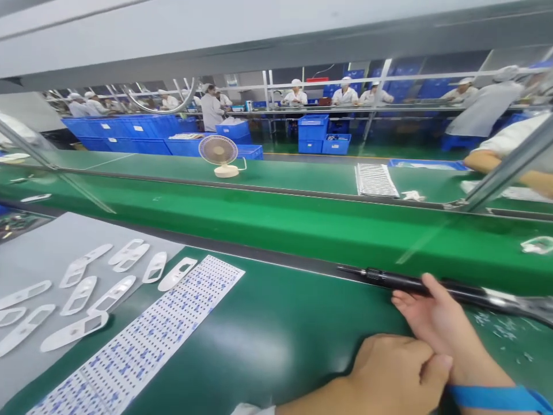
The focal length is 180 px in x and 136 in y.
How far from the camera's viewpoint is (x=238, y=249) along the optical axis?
0.465m

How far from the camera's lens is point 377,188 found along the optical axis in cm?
64.6

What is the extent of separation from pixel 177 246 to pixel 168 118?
277.7cm

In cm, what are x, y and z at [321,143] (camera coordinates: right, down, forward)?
(74.8, -141.1, 293.0)

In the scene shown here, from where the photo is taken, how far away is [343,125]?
4.047m

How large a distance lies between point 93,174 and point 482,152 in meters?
1.812

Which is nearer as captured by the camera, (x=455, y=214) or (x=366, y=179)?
(x=455, y=214)

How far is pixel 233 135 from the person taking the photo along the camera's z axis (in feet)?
10.902

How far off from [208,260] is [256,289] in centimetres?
15.1

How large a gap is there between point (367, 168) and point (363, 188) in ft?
0.724

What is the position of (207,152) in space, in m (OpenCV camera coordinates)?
(-0.290, -0.305, 0.749)

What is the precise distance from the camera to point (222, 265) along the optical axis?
1.385 feet

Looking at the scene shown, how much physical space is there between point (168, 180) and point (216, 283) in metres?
0.633

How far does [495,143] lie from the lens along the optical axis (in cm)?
68.2

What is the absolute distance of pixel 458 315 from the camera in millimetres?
241

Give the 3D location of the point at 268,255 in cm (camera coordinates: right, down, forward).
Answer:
(-1.9, 15.4, 43.5)

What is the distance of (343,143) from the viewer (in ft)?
10.214

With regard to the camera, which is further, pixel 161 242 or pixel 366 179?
pixel 366 179

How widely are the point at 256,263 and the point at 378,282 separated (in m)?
0.249

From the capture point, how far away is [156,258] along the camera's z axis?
17.99 inches
